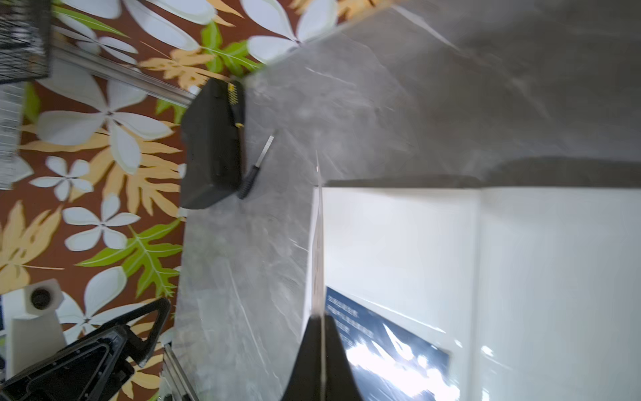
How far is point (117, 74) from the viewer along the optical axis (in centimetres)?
57.2

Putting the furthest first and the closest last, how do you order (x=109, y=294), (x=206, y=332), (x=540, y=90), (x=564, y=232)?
1. (x=109, y=294)
2. (x=206, y=332)
3. (x=540, y=90)
4. (x=564, y=232)

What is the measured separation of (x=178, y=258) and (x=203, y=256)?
0.744 ft

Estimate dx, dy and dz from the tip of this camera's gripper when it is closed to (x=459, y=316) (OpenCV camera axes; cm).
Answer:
(11.8, 4.2, 9.4)

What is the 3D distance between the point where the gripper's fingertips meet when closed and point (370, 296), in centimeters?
16.6

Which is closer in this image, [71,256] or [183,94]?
[71,256]

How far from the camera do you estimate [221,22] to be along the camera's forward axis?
0.385 m

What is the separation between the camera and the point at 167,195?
69.3 centimetres

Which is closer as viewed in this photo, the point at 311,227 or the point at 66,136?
the point at 311,227

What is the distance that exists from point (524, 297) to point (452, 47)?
0.698ft

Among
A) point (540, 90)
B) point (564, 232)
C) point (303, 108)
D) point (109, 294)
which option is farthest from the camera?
point (109, 294)

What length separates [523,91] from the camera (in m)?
0.182

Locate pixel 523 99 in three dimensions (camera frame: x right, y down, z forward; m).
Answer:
(0.166, -0.076, 0.181)

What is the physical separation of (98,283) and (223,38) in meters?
0.654

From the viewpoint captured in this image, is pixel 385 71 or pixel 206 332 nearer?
pixel 385 71

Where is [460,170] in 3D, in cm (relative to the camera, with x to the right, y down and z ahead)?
(13.0, -2.5, 20.6)

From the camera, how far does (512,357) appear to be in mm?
162

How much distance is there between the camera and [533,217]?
0.161 meters

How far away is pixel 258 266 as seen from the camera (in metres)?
0.410

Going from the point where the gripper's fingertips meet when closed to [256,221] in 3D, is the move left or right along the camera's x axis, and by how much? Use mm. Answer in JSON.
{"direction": "left", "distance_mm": 119}

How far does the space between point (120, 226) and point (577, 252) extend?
857 millimetres

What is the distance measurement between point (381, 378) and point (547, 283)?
16.9cm

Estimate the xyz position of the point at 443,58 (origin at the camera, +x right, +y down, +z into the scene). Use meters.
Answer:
(0.125, -0.131, 0.224)

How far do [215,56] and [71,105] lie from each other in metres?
0.379

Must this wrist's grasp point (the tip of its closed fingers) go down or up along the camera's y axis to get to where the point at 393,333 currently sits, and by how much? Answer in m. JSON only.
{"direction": "down", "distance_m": 0.074}

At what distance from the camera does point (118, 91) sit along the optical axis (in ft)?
1.955

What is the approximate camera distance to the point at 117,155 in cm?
60.2
